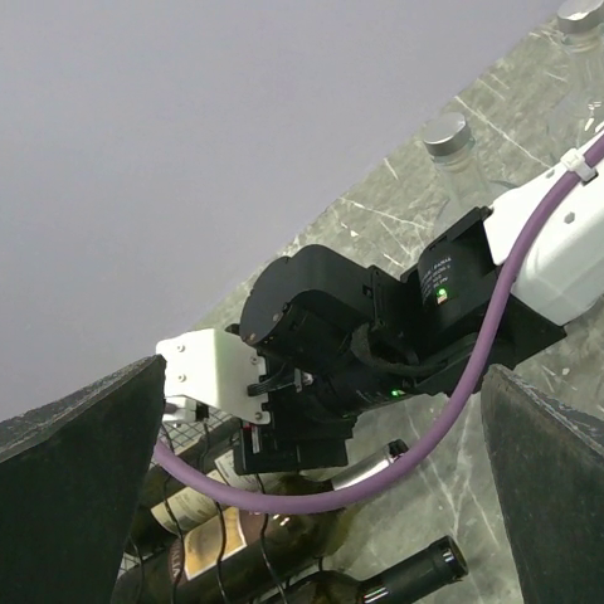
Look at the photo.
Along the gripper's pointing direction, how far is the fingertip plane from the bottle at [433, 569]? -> 16 mm.
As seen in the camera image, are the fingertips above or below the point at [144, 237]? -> Below.
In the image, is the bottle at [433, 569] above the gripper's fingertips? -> No.
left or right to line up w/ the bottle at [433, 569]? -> Right.
